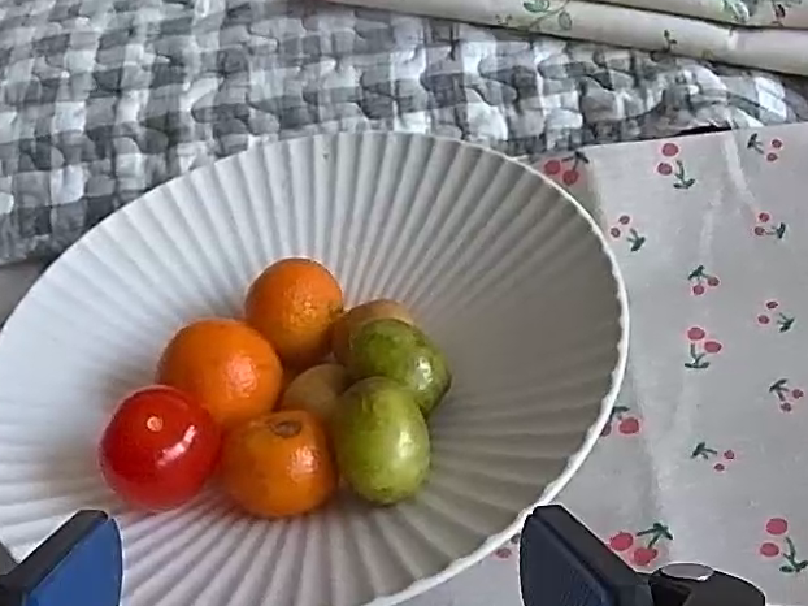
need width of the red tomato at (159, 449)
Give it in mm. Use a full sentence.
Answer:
The red tomato at (159, 449) has a width of 33 millimeters.
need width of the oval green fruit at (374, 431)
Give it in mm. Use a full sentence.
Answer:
The oval green fruit at (374, 431) has a width of 27 millimeters.
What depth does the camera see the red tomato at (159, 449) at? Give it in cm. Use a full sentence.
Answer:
The red tomato at (159, 449) is at a depth of 27.5 centimeters.
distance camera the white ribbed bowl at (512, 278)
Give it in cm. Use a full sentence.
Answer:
The white ribbed bowl at (512, 278) is at a depth of 32.0 centimeters.
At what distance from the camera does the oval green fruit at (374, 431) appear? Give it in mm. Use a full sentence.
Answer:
Relative to the camera, the oval green fruit at (374, 431) sits at a depth of 268 millimeters.
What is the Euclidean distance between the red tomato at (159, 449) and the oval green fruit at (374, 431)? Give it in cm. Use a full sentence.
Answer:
The oval green fruit at (374, 431) lies at a distance from the red tomato at (159, 449) of about 6.2 centimeters.
